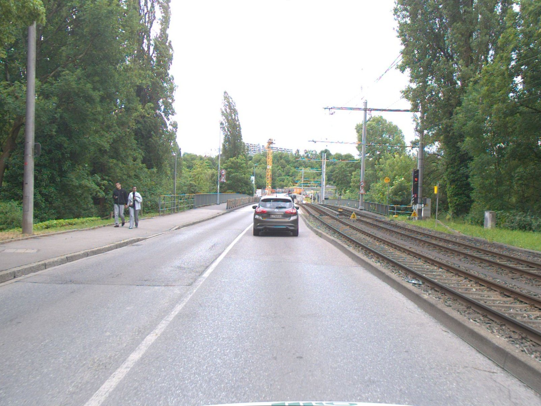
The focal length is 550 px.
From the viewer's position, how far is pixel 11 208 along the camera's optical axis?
24.1 meters

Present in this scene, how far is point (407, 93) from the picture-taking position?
3740 cm

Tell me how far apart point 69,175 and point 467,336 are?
80.1 feet

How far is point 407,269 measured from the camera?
541 inches

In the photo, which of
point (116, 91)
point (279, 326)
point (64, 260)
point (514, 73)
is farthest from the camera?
point (116, 91)

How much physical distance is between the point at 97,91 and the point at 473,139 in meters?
21.2

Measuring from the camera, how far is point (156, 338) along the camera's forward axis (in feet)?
20.2

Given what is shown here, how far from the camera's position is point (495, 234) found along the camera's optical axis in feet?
77.9

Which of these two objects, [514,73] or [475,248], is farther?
[514,73]

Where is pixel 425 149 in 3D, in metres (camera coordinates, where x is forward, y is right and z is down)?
(43.08, 12.34, -4.09)

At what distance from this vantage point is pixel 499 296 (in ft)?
37.1

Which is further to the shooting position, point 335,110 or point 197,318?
point 335,110

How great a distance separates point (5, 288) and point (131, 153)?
28613 mm

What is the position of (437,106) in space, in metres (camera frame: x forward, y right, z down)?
(36.53, 11.27, -6.19)

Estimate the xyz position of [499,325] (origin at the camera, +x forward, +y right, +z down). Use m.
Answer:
(8.15, 3.46, 1.76)

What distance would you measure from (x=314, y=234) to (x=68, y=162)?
42.6 feet

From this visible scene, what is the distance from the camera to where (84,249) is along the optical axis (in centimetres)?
1375

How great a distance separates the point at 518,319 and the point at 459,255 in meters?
9.96

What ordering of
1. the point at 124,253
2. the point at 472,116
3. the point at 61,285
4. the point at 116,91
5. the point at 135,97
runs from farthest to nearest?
the point at 135,97
the point at 472,116
the point at 116,91
the point at 124,253
the point at 61,285

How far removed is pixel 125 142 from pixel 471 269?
29.7m

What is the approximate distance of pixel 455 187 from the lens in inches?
1471

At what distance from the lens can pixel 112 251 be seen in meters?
15.0

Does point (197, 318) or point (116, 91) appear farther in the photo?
point (116, 91)
